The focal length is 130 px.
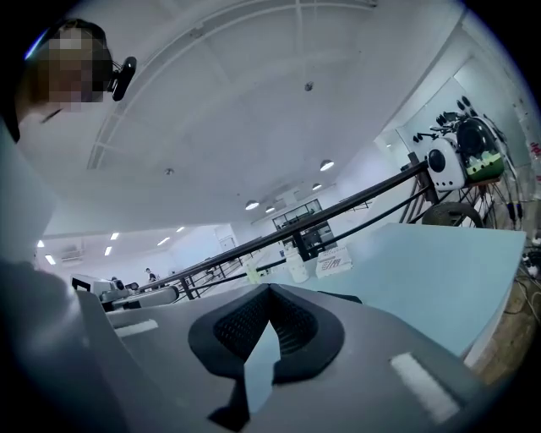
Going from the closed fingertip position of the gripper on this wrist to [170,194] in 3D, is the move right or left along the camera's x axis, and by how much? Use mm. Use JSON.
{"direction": "left", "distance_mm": 2687}

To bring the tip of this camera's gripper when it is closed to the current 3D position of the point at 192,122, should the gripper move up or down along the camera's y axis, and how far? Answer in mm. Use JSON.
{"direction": "up", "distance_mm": 2042}

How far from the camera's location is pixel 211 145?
2833 millimetres

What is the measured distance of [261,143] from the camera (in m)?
3.58

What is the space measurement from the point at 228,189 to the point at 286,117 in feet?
11.00

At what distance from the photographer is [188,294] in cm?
122.0

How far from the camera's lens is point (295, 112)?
113.55 inches

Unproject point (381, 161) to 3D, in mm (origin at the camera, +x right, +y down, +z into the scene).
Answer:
(3603, -1872, 3096)

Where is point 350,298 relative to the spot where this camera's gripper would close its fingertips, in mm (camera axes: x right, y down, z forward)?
(220, 152, 164)

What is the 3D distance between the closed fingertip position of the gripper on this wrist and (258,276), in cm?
67.3

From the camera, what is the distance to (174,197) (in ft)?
10.16

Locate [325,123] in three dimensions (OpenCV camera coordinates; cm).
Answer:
(191.2, -327.0, 356.6)

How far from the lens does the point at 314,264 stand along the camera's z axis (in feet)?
2.36

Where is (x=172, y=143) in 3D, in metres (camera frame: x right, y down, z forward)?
(-2.098, -1.665, 2.157)

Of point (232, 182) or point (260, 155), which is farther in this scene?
point (232, 182)

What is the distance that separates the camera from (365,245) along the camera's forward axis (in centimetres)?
64.0

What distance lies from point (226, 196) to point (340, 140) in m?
5.05

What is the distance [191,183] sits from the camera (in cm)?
356.6

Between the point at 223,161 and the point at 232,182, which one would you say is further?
the point at 232,182

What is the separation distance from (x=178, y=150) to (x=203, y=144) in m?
0.61

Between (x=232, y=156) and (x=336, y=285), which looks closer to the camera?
(x=336, y=285)

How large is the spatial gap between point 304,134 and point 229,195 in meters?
3.76

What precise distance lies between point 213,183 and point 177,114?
8.566 ft

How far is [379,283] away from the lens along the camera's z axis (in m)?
0.31

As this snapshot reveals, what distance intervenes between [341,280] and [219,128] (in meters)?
3.43

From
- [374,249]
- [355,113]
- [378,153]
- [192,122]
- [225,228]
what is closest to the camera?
[374,249]

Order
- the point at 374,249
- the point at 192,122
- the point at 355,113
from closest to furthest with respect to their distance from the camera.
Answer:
the point at 374,249, the point at 192,122, the point at 355,113
